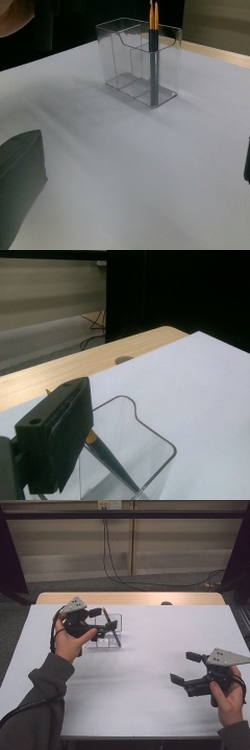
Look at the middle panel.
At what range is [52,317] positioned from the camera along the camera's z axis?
1.622 meters

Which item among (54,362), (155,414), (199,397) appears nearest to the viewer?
(155,414)

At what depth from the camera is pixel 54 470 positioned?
0.222ft

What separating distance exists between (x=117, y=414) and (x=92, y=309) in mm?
1764

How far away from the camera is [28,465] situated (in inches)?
2.60

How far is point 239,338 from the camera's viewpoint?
45.06 inches

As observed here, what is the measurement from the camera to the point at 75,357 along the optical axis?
45.7 centimetres

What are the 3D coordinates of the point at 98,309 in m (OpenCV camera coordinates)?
(-0.209, -0.532, 1.892)

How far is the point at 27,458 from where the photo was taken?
6.6cm

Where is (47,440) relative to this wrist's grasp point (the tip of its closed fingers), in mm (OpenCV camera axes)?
(-47, 10, -47)

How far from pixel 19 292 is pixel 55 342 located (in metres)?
0.519

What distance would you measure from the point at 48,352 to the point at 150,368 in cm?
153.9

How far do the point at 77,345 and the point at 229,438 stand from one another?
177.5 centimetres

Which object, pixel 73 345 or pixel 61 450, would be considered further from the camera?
pixel 73 345

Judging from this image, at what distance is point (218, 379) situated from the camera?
0.399 m

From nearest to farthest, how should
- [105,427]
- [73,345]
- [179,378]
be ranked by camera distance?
[105,427]
[179,378]
[73,345]

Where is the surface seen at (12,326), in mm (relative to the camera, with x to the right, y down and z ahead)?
(-668, -291, 1458)

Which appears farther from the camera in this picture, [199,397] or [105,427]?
[199,397]

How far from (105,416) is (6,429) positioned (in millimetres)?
152

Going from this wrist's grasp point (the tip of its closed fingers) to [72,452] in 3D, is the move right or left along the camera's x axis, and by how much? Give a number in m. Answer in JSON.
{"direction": "left", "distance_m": 0.043}

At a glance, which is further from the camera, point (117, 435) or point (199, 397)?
point (199, 397)

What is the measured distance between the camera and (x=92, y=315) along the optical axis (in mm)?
2012

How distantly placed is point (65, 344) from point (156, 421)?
5.608 ft

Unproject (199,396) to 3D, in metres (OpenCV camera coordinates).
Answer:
(0.121, 0.035, 0.353)

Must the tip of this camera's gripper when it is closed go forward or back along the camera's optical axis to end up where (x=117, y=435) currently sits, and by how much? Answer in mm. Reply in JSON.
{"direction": "forward", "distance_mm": 87}

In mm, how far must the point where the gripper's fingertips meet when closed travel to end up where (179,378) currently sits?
290

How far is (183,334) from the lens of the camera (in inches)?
24.10
